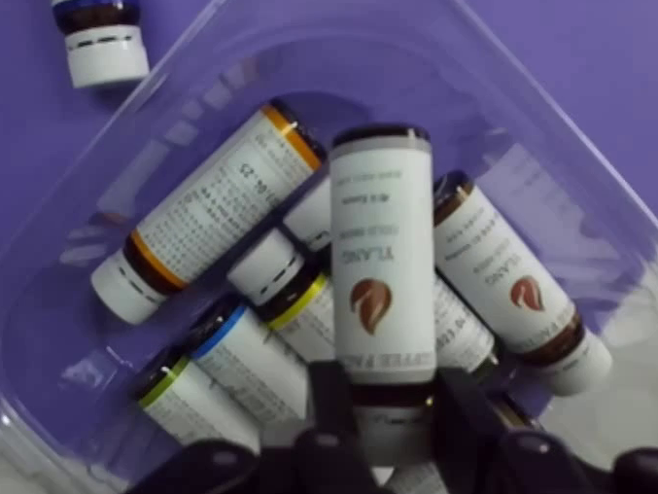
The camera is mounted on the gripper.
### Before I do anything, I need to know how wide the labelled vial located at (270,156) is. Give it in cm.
2.3 cm

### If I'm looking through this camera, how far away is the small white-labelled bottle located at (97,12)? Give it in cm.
18.9 cm

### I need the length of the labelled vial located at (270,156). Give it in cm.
7.7 cm

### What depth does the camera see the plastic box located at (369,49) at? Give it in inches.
8.3 in

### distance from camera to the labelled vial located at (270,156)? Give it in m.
0.197 m

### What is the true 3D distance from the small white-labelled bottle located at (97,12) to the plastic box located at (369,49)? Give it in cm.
7.9 cm

